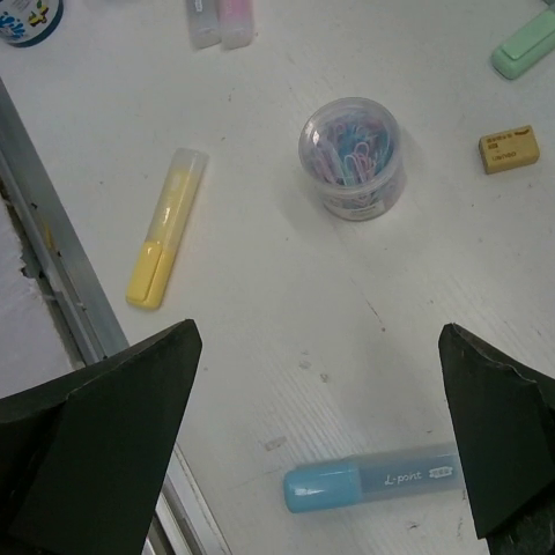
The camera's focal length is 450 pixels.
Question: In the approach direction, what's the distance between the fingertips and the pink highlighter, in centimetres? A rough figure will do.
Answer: about 28 cm

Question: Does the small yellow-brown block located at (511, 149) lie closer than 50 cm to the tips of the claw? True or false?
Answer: true

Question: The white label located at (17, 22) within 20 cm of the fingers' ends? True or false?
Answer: false

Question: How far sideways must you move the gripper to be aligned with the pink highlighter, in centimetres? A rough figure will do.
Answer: 7 cm to the left

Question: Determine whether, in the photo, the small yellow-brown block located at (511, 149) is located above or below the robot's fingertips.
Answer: above

